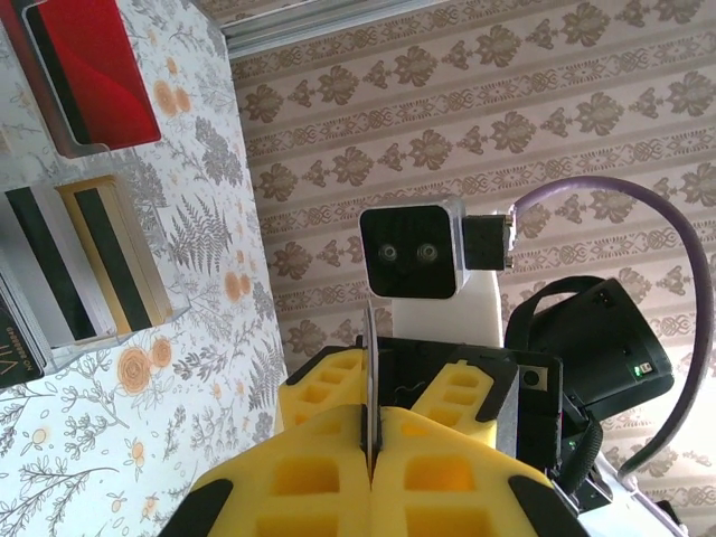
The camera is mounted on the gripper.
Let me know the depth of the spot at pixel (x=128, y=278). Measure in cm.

That's 25.0 cm.

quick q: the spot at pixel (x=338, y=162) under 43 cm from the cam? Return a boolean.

False

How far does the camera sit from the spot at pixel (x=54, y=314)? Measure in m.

That's 0.235 m.

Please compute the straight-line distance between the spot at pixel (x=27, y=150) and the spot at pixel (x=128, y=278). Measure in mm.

I'd say 143 mm.

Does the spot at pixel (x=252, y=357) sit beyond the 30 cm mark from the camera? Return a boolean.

True

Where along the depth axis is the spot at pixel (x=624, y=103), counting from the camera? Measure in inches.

Roughly 26.5 in.

